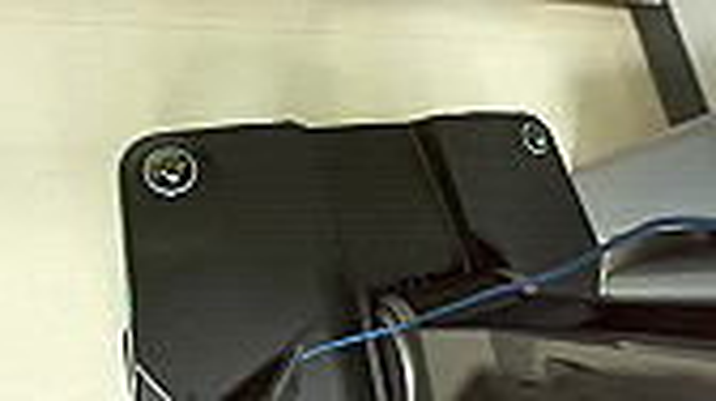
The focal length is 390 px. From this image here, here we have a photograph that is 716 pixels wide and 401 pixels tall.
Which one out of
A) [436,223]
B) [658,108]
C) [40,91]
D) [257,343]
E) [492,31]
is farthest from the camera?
[658,108]

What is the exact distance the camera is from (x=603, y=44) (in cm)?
123.3

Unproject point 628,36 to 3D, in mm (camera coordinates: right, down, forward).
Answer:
(910, -553, 1295)

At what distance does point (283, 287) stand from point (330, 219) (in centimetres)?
9.5

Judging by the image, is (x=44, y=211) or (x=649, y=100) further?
(x=649, y=100)

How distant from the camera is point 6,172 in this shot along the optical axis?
0.623 metres

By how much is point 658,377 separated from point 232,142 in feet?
1.415

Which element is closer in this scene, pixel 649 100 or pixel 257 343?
pixel 257 343

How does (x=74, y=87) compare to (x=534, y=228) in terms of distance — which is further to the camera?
(x=74, y=87)

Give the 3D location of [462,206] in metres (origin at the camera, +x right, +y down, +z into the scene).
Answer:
(0.144, 0.009, 0.533)

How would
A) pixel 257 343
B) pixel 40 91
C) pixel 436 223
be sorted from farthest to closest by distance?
pixel 40 91 > pixel 436 223 > pixel 257 343

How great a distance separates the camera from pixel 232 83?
0.783 meters

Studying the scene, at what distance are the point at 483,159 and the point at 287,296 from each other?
34.8 cm

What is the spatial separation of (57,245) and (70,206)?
0.213ft

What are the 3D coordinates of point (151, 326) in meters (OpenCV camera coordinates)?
(-0.208, 0.127, 0.390)

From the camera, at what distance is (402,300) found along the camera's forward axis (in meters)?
0.387

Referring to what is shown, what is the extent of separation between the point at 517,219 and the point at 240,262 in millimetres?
387

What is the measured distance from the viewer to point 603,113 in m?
1.157

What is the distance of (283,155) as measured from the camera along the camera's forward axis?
0.471m

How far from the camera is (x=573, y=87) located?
1.134 m

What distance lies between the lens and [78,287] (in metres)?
0.614

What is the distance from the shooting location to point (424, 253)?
1.697ft

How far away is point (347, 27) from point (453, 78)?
29.5 cm
